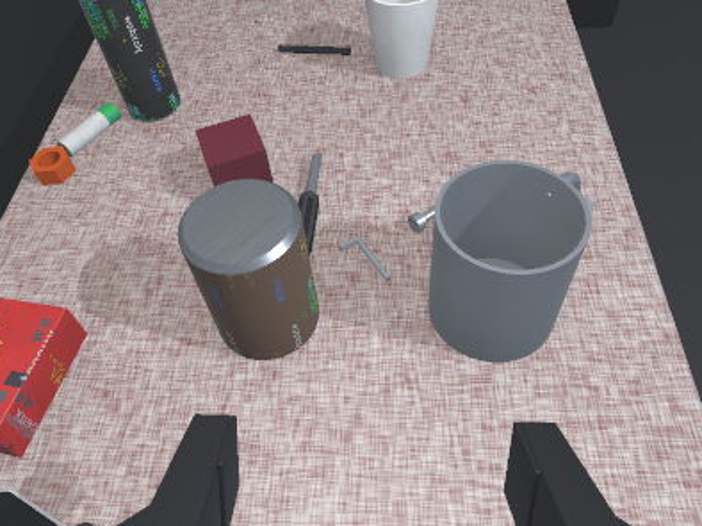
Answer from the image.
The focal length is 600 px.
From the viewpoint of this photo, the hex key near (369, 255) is 46.0 cm away.
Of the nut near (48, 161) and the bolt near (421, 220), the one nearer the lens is the bolt.
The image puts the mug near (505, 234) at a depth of 42.8 cm.
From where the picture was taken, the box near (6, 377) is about 37.9 cm away.
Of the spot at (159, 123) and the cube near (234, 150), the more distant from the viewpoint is the spot at (159, 123).
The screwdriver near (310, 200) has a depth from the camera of 48.2 cm.
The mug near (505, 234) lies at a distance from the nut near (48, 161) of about 41.5 cm.
